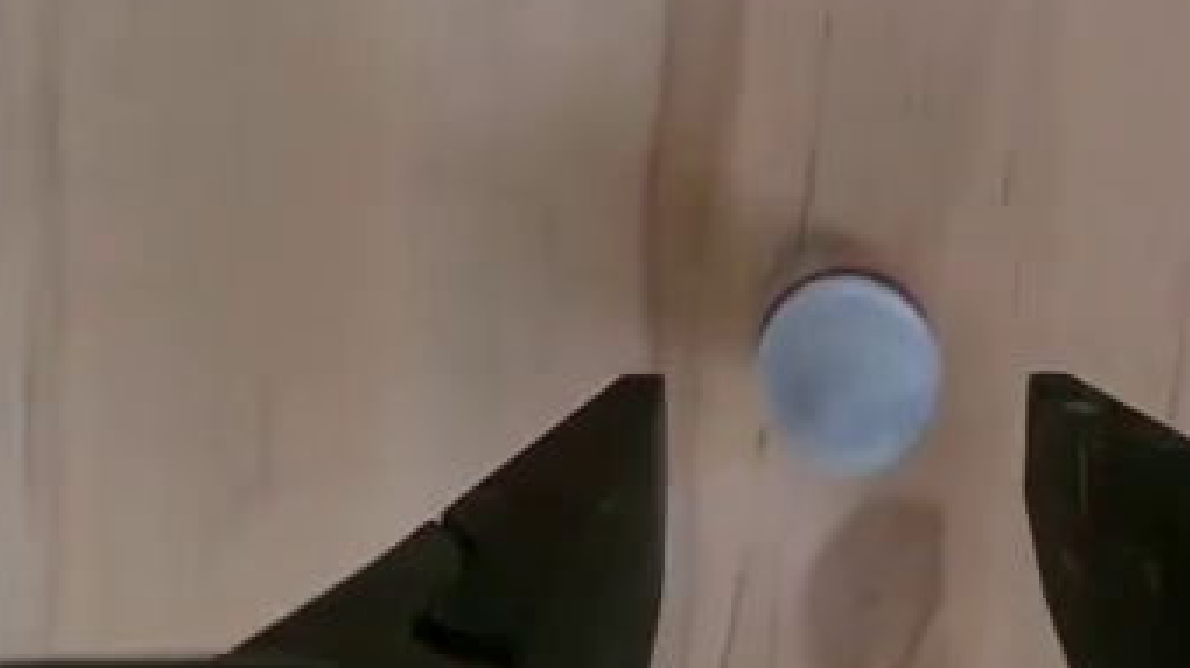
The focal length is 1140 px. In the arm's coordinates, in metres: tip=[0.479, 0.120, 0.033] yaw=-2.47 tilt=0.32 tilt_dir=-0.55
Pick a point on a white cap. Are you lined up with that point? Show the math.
White cap: at (852, 354)
Going straight down, the gripper lands at: (859, 415)
Error right in the image ≈ -0.001 m
Error up in the image ≈ 0.006 m
Image right, in the arm's axes = (cos(yaw), sin(yaw)) = (cos(-2.47), sin(-2.47)) = (-0.783, -0.622)
Image up, in the arm's axes = (-sin(yaw), cos(yaw)) = (0.622, -0.783)
Move = error right · image right + error up · image up = -0.001 · (-0.783, -0.622) + 0.006 · (0.622, -0.783) = (0.005, -0.004) m
New position = tip + move = (0.479, 0.120) + (0.005, -0.004) = (0.484, 0.116) m
Distance to move = √(0.005² + (-0.004)²) = 0.006 m
Lined up (within 0.02 m)? 0.006 < 0.02, so yes
